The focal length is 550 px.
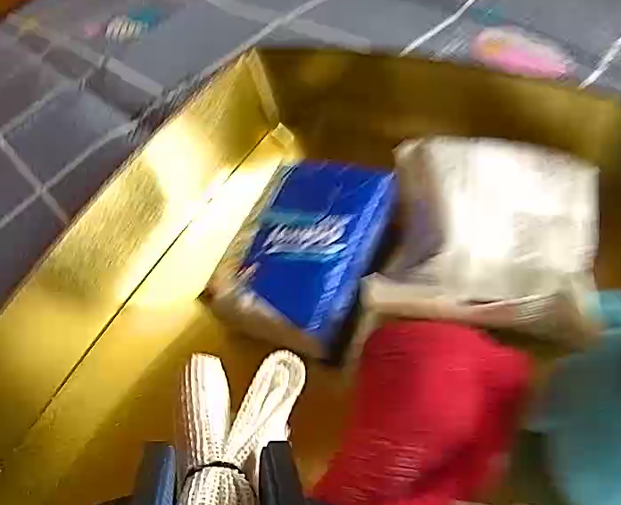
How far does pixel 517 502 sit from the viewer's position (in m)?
0.143

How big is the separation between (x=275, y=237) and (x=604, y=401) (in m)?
0.128

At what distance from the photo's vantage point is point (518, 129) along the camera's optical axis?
22.6cm

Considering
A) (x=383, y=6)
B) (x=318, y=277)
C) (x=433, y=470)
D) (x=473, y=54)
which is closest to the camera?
(x=433, y=470)

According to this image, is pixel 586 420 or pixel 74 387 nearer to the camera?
pixel 586 420

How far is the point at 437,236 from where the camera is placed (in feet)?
0.599

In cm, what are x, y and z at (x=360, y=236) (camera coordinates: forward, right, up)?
(19.7, 1.8, 0.6)

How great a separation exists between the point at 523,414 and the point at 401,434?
0.131ft

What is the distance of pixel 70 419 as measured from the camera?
20.6 cm

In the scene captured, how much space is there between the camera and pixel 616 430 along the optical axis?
0.115m

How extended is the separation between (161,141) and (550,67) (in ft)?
0.723

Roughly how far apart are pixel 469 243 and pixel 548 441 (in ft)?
0.226

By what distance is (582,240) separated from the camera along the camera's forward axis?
0.574ft

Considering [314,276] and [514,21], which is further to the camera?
[514,21]

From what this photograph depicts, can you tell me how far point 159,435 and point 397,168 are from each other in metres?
0.142

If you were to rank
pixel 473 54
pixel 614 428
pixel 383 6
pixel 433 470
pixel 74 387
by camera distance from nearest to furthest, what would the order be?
pixel 614 428 < pixel 433 470 < pixel 74 387 < pixel 473 54 < pixel 383 6

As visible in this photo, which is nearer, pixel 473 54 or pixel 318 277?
pixel 318 277

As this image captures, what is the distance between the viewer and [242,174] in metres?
0.278

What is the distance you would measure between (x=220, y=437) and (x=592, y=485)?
0.094m

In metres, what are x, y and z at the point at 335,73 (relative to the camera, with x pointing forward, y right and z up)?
(0.258, 0.014, 0.087)

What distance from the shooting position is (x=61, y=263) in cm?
20.0

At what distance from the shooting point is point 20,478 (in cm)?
18.9

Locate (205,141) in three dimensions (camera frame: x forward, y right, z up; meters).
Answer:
(0.257, -0.049, 0.054)
